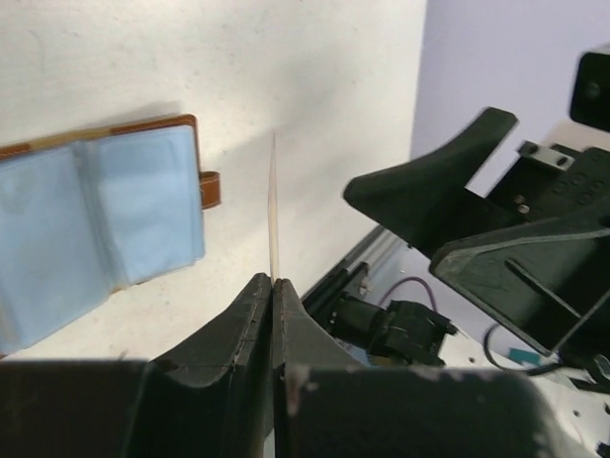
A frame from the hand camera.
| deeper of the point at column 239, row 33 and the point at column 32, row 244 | The point at column 239, row 33 |
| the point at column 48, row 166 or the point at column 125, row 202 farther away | The point at column 125, row 202 |
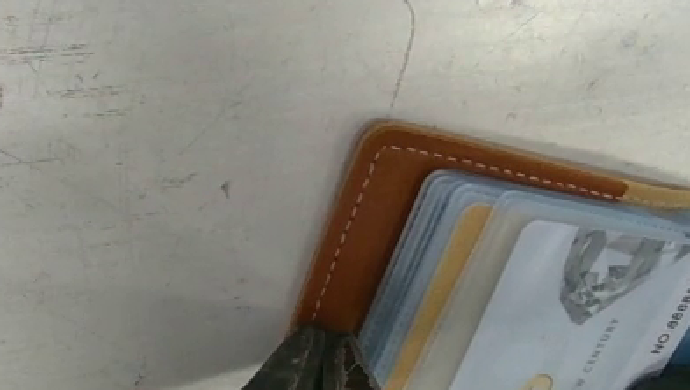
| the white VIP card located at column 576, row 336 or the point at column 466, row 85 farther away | The white VIP card located at column 576, row 336 |
